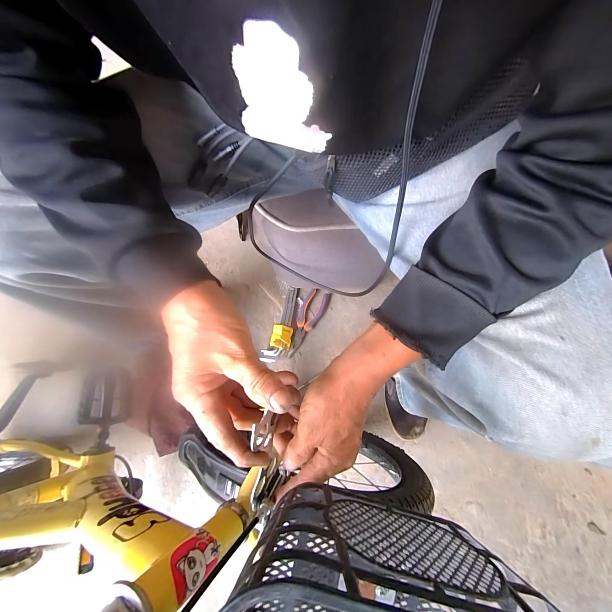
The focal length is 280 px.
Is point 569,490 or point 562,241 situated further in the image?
point 569,490

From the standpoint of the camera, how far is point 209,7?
163 mm

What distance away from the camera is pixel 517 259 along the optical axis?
7.72 inches

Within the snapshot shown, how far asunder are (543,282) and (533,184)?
6.7 cm

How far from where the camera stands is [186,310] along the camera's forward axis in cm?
20.1

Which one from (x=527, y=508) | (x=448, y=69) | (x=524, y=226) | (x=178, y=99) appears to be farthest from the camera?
(x=527, y=508)

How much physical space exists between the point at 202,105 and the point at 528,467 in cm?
87.8

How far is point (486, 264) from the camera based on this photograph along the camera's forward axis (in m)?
0.201

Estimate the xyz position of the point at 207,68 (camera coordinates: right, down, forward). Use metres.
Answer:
(-0.068, -0.165, 0.196)

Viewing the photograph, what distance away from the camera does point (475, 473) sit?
0.614m

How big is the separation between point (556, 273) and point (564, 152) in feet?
0.252

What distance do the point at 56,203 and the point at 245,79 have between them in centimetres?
16.2

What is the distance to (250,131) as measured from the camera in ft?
0.821

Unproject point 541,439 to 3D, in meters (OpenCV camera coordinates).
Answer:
(0.177, 0.100, 0.212)

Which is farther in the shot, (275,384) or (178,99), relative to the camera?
(178,99)

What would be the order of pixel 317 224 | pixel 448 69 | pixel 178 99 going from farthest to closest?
pixel 317 224 > pixel 178 99 > pixel 448 69

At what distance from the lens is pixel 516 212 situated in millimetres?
195

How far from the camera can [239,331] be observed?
208 mm

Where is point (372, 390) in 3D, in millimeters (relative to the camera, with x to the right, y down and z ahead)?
(56, 72, 241)

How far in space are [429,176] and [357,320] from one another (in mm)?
447

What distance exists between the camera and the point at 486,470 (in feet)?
2.018

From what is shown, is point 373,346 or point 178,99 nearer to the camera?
point 373,346

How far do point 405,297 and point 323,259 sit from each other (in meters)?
0.305
